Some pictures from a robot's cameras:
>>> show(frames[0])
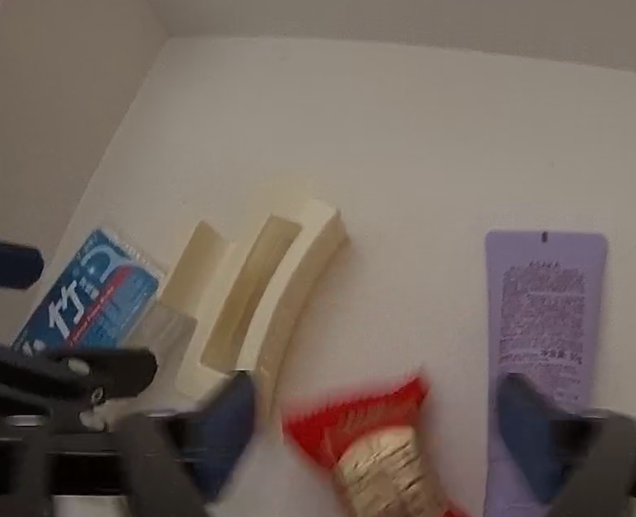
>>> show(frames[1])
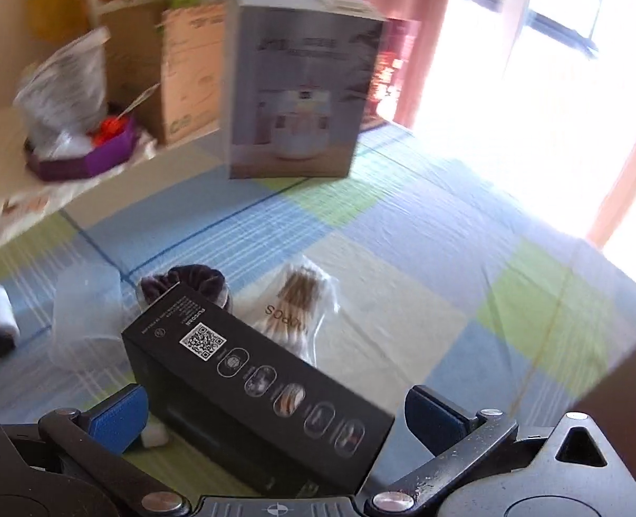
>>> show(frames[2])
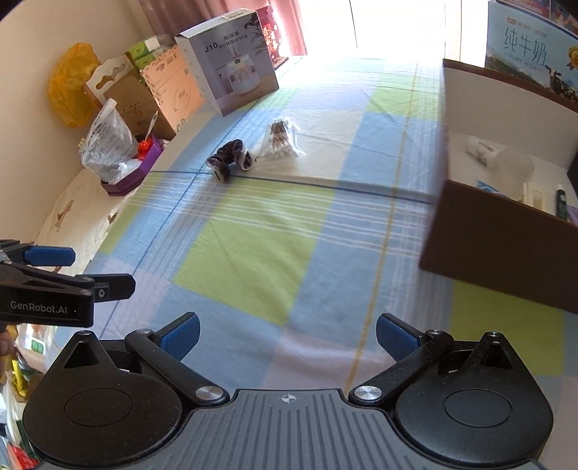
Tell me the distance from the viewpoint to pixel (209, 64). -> approx. 37.0 cm
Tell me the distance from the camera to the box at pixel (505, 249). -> approx. 15.2 cm
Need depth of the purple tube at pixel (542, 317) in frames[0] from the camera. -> approx. 19.3 cm
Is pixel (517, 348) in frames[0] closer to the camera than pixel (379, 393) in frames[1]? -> yes
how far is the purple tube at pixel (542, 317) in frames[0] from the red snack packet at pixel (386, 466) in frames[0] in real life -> approx. 7.0 cm
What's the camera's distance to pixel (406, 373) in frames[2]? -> approx. 6.4 cm
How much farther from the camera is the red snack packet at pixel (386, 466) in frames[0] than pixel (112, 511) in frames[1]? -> 13.6 cm
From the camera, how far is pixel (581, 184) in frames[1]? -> approx. 126.1 cm
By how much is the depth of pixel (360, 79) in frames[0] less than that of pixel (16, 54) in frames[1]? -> 71.5 cm
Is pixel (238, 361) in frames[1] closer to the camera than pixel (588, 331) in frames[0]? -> yes
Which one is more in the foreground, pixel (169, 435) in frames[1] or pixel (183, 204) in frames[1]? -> pixel (169, 435) in frames[1]
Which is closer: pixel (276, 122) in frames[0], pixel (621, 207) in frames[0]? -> pixel (621, 207) in frames[0]
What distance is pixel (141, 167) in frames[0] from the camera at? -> approx. 29.6 cm
